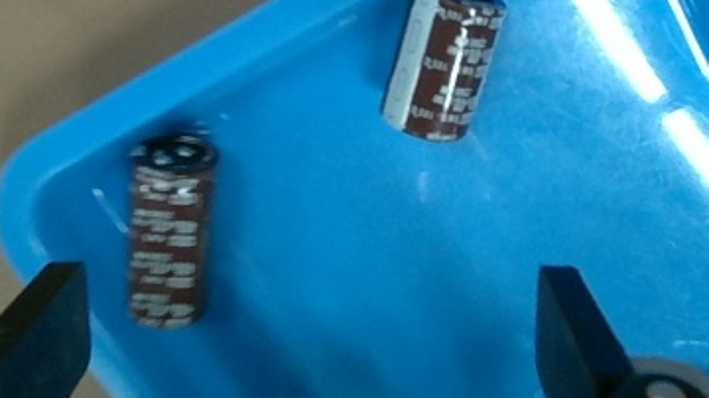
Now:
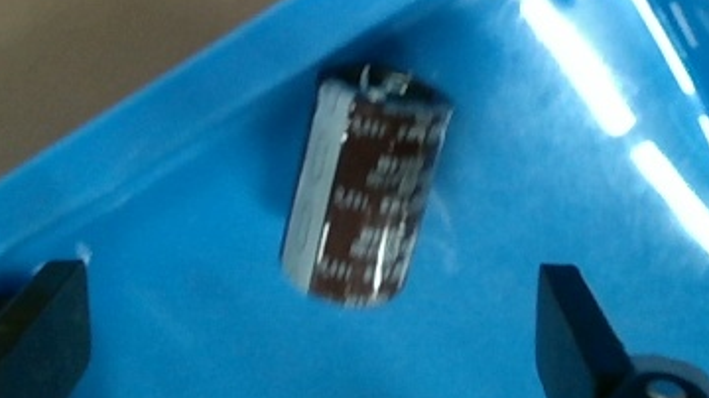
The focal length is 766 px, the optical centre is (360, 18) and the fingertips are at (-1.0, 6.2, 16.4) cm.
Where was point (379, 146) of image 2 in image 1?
[456, 29]
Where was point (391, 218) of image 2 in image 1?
[462, 79]
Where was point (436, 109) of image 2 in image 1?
[495, 7]
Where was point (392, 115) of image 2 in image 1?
[466, 8]
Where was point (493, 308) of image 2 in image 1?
[529, 164]
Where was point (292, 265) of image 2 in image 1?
[391, 111]
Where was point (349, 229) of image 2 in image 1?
[433, 85]
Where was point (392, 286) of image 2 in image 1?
[460, 128]
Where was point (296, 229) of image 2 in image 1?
[395, 86]
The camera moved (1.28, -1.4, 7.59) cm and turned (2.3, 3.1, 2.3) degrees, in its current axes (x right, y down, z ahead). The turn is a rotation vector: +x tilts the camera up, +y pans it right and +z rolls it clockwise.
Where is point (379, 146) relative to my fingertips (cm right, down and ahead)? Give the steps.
In image 1: (456, 29)
Lens distortion: small
Corrected for the turn = (456, 29) rotated by (-2.3, -3.1, -2.3) degrees = (415, 57)
Parallax in y = 57 - 146 = -89 px
Pixels from centre = 57 - 18 = 39 px
Depth = (focal length · move down - pixels from centre · move ahead) / parallax = (766 · (-1.4) - 39 · 7.59) / (-89) = (-1072.4 - 296.01) / (-89) = -1368.41 / (-89) = 15.4 cm
Right of the camera = (x - centre x) · depth / focal length = (379 - 360) · 15.4 / 766 = 0.4 cm
Down from the camera = (y - centre y) · depth / focal length = (146 - 18) · 15.4 / 766 = 2.6 cm
From the fingertips = (right, down, depth) - fingertips = (0.4, 2.6, 15.4) - (-1.0, 6.2, 16.4) = (1.4, -3.6, -1.0) cm
Is that point where the fingertips would close? no
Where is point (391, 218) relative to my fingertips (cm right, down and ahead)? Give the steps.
In image 1: (462, 79)
Lens distortion: small
Corrected for the turn = (462, 79) rotated by (-2.3, -3.1, -2.3) degrees = (423, 106)
Parallax in y = 106 - 218 = -112 px
Pixels from centre = 106 - 18 = 88 px
Depth = (focal length · move down - pixels from centre · move ahead) / parallax = (766 · (-1.4) - 88 · 7.59) / (-112) = (-1072.4 - 667.92) / (-112) = -1740.32 / (-112) = 15.5 cm
Right of the camera = (x - centre x) · depth / focal length = (391 - 360) · 15.5 / 766 = 0.6 cm
Down from the camera = (y - centre y) · depth / focal length = (218 - 18) · 15.5 / 766 = 4.0 cm
From the fingertips = (right, down, depth) - fingertips = (0.6, 4.0, 15.5) - (-1.0, 6.2, 16.4) = (1.6, -2.2, -0.9) cm
Is that point where the fingertips would close? no
